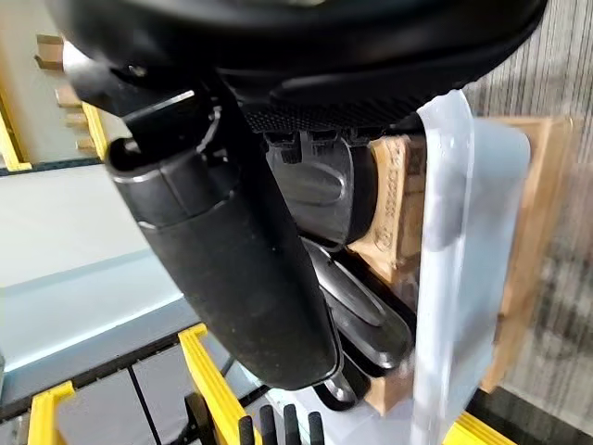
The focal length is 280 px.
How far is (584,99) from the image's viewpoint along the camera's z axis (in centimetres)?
46.5

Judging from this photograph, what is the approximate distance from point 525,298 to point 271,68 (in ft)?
2.310

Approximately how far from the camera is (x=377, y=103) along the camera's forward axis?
0.062 metres

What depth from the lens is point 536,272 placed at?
1.815 ft

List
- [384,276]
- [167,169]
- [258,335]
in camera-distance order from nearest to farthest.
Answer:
[167,169], [258,335], [384,276]

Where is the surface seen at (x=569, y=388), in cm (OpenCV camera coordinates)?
(58.8, 33.5, 58.3)

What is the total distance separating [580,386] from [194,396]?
97.9cm

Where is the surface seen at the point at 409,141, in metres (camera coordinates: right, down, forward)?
(0.134, -0.105, 0.325)

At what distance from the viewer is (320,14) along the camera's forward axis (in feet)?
0.140

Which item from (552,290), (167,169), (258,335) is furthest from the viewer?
(552,290)

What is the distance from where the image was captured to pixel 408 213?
1.169ft

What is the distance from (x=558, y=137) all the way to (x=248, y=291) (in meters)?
0.615

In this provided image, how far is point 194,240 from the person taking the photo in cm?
6.4

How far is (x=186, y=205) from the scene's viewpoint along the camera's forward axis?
2.37 inches

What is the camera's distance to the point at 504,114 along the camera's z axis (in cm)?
56.4

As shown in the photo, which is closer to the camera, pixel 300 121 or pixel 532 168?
pixel 300 121

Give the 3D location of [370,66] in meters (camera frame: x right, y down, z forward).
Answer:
(0.014, -0.030, 0.051)

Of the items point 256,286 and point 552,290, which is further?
point 552,290

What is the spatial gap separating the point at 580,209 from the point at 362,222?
0.457 meters

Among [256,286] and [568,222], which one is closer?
[256,286]

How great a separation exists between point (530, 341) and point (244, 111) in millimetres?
831

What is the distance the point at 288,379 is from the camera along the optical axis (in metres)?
0.094
